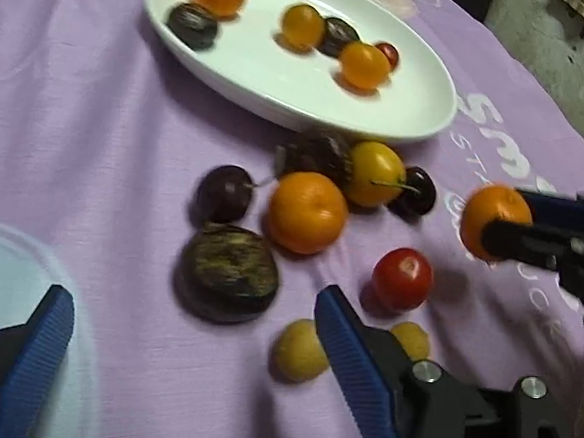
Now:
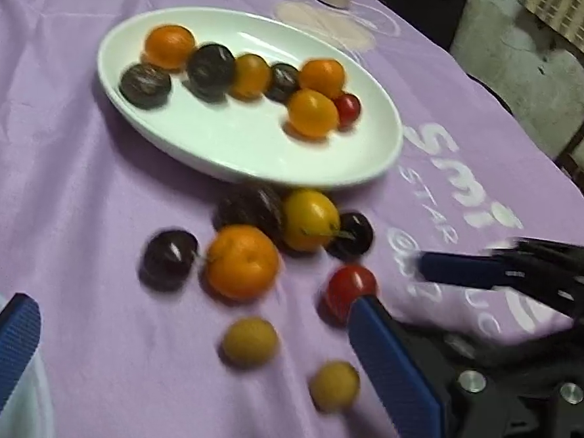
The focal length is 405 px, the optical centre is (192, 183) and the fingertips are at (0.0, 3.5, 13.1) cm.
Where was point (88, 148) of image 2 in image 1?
[137, 85]
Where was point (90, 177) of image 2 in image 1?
[140, 115]
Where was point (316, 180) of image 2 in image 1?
[379, 131]
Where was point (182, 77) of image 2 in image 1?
[231, 23]
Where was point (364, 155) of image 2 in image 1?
[421, 113]
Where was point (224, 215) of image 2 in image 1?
[287, 161]
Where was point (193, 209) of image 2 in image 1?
[250, 155]
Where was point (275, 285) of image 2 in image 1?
[339, 240]
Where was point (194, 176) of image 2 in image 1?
[251, 120]
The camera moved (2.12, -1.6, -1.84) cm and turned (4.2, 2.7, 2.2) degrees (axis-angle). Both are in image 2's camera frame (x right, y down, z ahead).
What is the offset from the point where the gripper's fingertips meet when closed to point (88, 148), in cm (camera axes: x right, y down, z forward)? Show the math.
Match in image 1: (137, 85)
Lens distortion: small
Corrected for the turn = (137, 85) rotated by (-4.2, -2.7, -2.2) degrees = (115, 118)
Disparity in y = 118 - 148 = -30 px
Pixels from centre = 118 - 183 = -65 px
Depth = (focal length × move down - pixels from centre × move ahead) / disparity = (405 × (-1.6) - (-65) × (-1.84)) / (-30) = (-648 - 119.6) / (-30) = -767.6 / (-30) = 25.6 cm
Right of the camera ≈ -6.7 cm
Down from the camera ≈ -2.3 cm
From the fingertips = (right, down, depth) - fingertips = (-6.7, -2.3, 25.6) - (0.0, 3.5, 13.1) = (-6.7, -5.8, 12.5) cm
Between the fingers? no
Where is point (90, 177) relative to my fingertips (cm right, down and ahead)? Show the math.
Match in image 1: (140, 115)
Lens distortion: small
Corrected for the turn = (140, 115) rotated by (-4.2, -2.7, -2.2) degrees = (119, 147)
Disparity in y = 147 - 177 = -30 px
Pixels from centre = 147 - 183 = -36 px
Depth = (focal length × move down - pixels from centre × move ahead) / disparity = (405 × (-1.6) - (-36) × (-1.84)) / (-30) = (-648 - 66.24) / (-30) = -714.24 / (-30) = 23.8 cm
Right of the camera = (x - centre x) × depth / focal length = (90 - 192) × 23.8 / 405 = -6.0 cm
Down from the camera = (y - centre y) × depth / focal length = (177 - 183) × 23.8 / 405 = -0.4 cm
From the fingertips = (right, down, depth) - fingertips = (-6.0, -0.4, 23.8) - (0.0, 3.5, 13.1) = (-6.0, -3.9, 10.7) cm
Between the fingers? no
